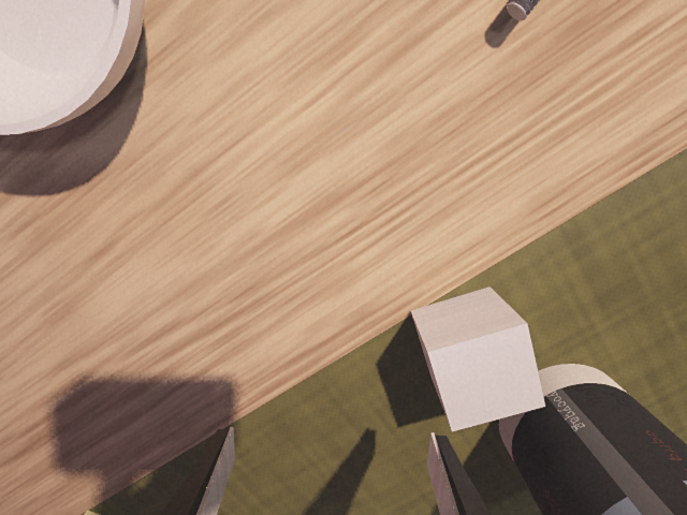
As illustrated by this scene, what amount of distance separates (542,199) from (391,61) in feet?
0.27

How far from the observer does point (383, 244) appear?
0.16 meters

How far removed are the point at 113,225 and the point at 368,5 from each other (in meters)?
0.13

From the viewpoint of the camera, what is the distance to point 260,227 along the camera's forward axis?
161mm

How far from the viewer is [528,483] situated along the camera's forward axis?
159 mm

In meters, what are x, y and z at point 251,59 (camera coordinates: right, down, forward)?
(-0.034, -0.073, 0.143)

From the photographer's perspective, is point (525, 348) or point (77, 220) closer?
point (525, 348)

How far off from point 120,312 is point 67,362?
1.48 inches

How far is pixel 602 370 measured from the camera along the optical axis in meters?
0.18

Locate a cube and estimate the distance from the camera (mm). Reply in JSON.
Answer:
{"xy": [479, 358], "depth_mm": 138}

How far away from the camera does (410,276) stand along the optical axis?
0.548 ft

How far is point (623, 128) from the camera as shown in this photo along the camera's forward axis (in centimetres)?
15.0

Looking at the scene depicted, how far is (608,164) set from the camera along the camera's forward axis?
0.505ft

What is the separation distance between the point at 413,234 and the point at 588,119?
0.259ft

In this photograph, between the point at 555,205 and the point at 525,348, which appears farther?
the point at 555,205

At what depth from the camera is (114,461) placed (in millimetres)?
194

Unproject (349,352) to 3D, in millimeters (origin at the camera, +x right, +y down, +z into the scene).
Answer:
(3, 43, 177)

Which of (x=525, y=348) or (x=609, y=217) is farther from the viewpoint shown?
(x=609, y=217)
